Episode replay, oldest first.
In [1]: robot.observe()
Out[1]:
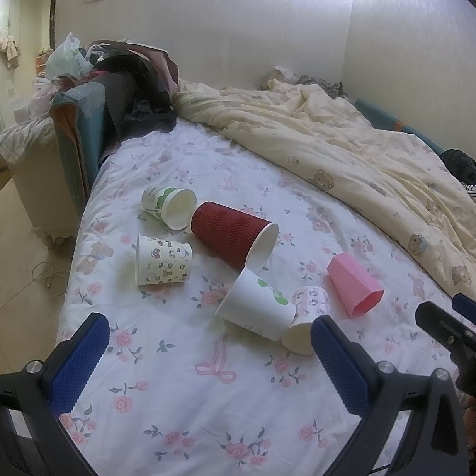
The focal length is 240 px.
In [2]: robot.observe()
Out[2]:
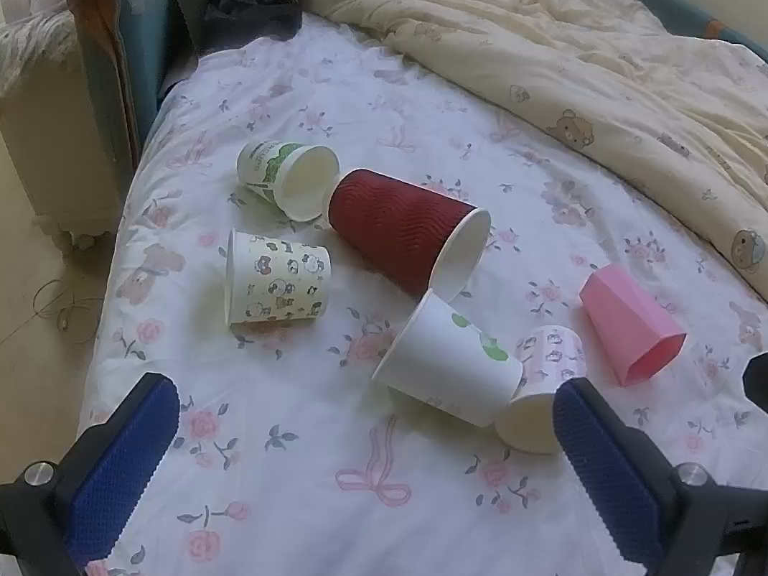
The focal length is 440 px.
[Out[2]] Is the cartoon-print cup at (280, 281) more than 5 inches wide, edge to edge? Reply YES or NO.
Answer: NO.
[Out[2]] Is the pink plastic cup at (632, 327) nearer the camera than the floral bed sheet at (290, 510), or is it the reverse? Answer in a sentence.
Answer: The floral bed sheet is the nearer one.
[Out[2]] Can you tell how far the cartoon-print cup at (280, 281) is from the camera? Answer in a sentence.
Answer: The depth is 11.4 inches.
